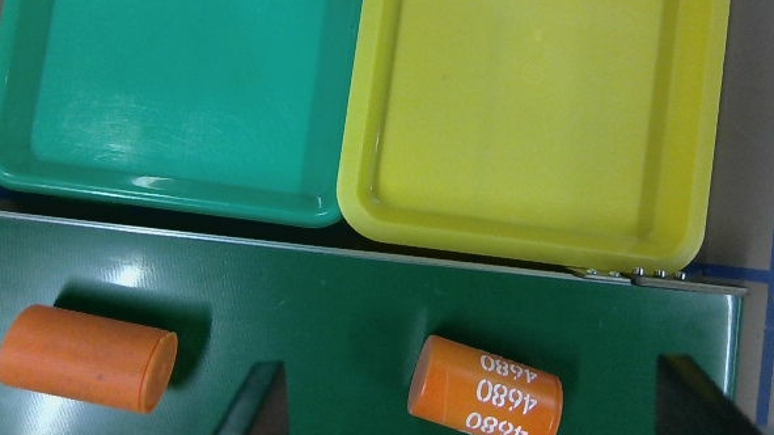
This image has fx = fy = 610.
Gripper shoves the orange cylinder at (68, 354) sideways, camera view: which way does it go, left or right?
left
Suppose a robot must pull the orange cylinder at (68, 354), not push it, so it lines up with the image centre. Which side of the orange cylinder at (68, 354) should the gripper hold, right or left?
right
